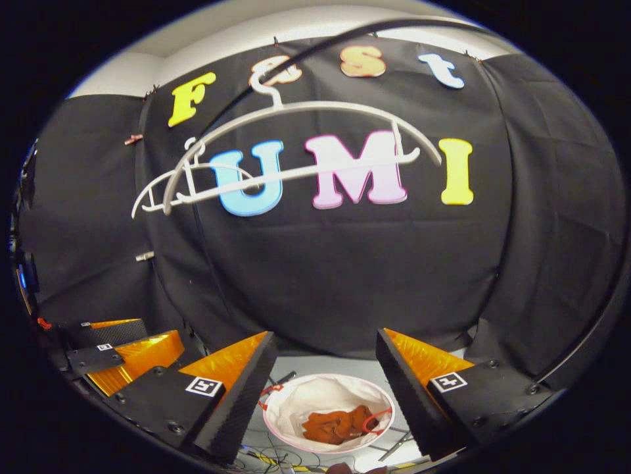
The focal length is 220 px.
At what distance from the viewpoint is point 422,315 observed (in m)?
0.853

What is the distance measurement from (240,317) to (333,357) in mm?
625

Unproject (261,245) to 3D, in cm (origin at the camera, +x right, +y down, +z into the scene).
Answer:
(-21.2, 3.9, 81.3)

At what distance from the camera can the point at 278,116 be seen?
684 millimetres

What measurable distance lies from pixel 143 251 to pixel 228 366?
1069 millimetres

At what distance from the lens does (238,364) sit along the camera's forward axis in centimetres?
9.7

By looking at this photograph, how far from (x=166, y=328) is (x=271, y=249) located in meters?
0.933

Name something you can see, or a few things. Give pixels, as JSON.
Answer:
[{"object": "clothes", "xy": [338, 424]}, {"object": "hamper", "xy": [294, 401]}]

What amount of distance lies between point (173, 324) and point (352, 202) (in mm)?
1226

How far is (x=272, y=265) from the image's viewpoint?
0.832m

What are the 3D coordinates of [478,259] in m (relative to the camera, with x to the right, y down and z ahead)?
(0.749, 0.109, 0.749)

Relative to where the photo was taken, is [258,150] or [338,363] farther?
[338,363]

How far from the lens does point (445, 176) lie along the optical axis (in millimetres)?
678

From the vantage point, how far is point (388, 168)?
2.283ft

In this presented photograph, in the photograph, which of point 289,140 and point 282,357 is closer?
point 289,140

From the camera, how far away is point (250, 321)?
3.268ft

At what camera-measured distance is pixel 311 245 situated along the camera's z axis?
0.796 meters

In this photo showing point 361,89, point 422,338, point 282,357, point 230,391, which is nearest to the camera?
point 230,391
